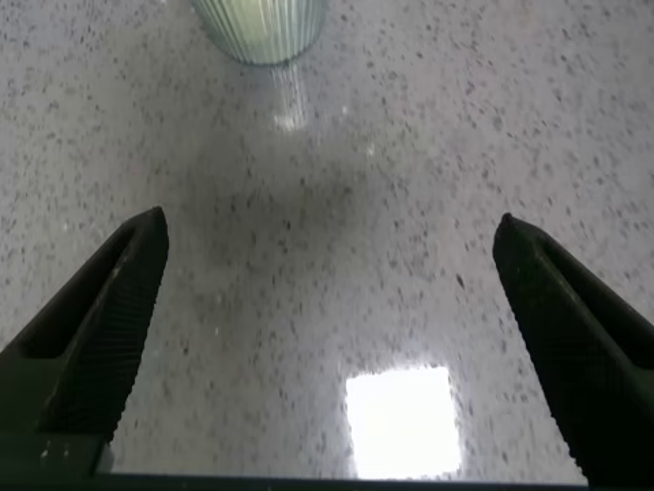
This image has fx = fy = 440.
**Question:** Of pixel <252, 397> and pixel <620, 315>, which sits deeper in the scene?
1) pixel <620, 315>
2) pixel <252, 397>
**Answer:** 2)

**Question:** I'd like to know the distance between pixel <620, 315> and pixel <572, 253>.
1) 7.0in
2) 4.0in
3) 2.3in
4) 12.4in
**Answer:** 1)

**Question:** How long would a straight line from pixel <312, 445> to pixel <493, 347> be?
1) 2.1in
2) 3.0in
3) 4.4in
4) 1.4in
**Answer:** 3)

**Question:** For this image, determine the depth of pixel <493, 347>.
1) 1.1in
2) 4.7in
3) 2.3in
4) 9.6in
**Answer:** 4)

**Question:** Work out how far pixel <572, 253> is from the camera's viewpoint.
1) 14.5in
2) 9.8in
**Answer:** 2)

